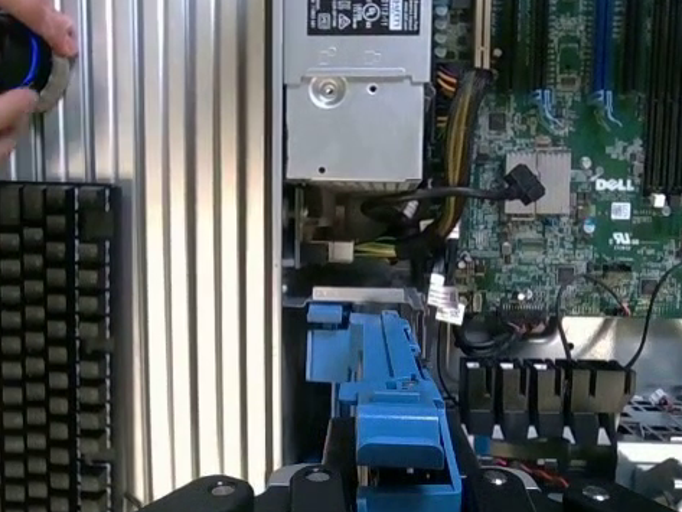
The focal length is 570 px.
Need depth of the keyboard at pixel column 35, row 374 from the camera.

0.424 metres, roughly.

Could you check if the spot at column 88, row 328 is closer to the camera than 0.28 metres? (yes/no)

no

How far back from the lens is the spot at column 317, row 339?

Somewhere near 0.279 metres.

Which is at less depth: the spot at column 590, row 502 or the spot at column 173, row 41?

The nearer one is the spot at column 590, row 502.

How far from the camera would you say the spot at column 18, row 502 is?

It's 0.431 metres away.

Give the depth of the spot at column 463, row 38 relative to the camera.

Maybe 0.396 metres.

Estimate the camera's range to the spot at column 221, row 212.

That's 0.439 metres.

